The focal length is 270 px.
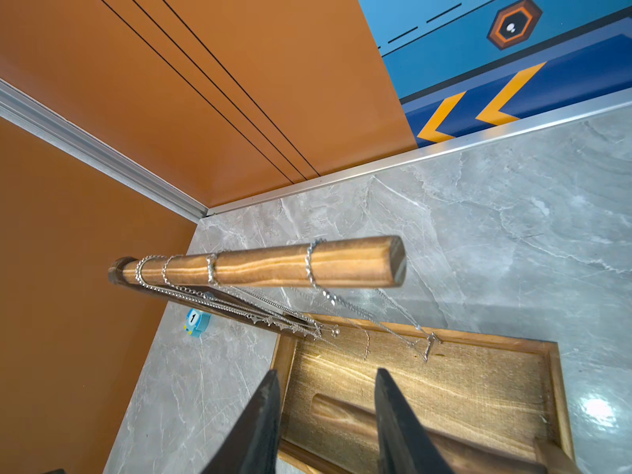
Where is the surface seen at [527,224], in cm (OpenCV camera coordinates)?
(23.5, -1.3, 28.3)

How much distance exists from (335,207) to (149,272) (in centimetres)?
32.5

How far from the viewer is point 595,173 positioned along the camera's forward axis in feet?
0.87

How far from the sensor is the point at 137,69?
41.6 centimetres

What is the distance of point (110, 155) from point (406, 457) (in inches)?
30.09

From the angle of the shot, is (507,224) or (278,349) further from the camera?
(278,349)

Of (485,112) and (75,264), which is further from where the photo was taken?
(75,264)

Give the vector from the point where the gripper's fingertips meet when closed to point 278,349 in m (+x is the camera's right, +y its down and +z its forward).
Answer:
(-0.055, 0.094, 0.270)

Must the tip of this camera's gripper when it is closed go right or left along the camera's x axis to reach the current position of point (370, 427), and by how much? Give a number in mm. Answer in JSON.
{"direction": "right", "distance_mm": 38}

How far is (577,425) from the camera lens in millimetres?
208

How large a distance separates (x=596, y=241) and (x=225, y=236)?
2.031 feet

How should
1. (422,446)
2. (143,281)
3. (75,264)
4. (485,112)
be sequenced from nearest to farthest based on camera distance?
(422,446) → (143,281) → (485,112) → (75,264)

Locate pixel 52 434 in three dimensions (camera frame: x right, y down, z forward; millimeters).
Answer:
(-483, 339, 517)

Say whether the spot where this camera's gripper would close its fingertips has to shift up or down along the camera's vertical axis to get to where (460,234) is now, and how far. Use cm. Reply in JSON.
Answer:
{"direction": "up", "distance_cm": 5.2}

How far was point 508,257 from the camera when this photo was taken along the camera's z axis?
0.925 ft

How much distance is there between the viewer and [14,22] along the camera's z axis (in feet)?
1.27

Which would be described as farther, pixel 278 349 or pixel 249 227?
pixel 249 227

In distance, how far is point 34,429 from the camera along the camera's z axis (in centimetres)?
50.2

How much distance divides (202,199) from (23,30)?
410mm

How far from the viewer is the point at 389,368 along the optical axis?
30.5cm

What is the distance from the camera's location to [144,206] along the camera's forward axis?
680 mm

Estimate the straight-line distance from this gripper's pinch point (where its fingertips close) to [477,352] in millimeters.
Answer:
237

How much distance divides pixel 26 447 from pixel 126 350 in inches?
7.17

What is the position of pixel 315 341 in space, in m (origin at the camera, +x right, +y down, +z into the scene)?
(-0.001, 0.136, 0.377)

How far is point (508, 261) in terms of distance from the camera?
0.28 m

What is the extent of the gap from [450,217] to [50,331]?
731 mm

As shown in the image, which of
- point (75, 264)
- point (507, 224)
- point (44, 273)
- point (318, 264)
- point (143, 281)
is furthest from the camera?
point (75, 264)
